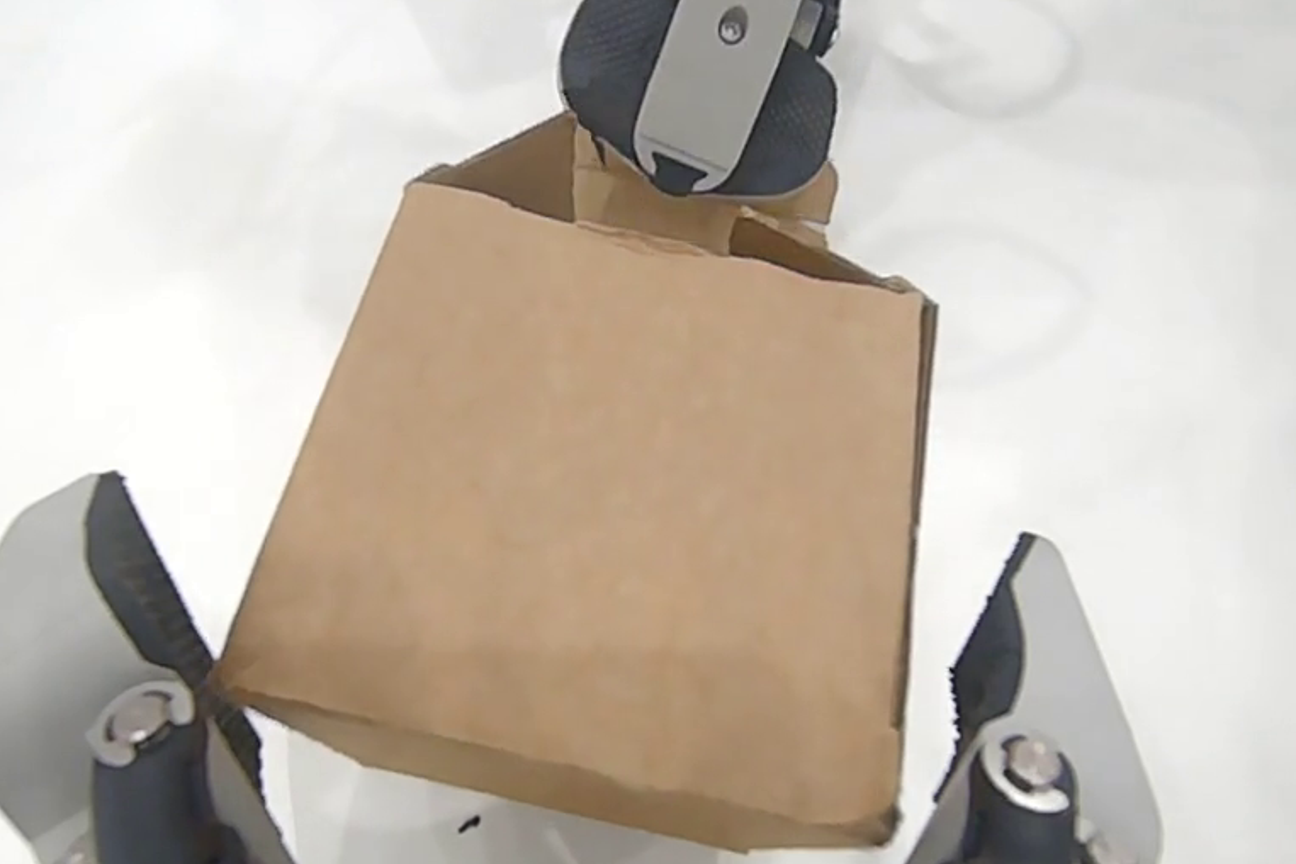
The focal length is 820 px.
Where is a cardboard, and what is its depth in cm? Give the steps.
Position in the image: (588, 545)
Edges: (326, 387), (909, 613)
Size in the image = sqrt((909 - 326)**2 + (613 - 387)**2) = 625 px
True size ~ 8.0 cm
Distance from the camera = focal length * true size / size in the image = 820 * 8.0 / 625 = 10.5 cm
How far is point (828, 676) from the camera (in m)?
0.09
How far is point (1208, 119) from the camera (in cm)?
26.2
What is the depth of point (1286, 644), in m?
0.19
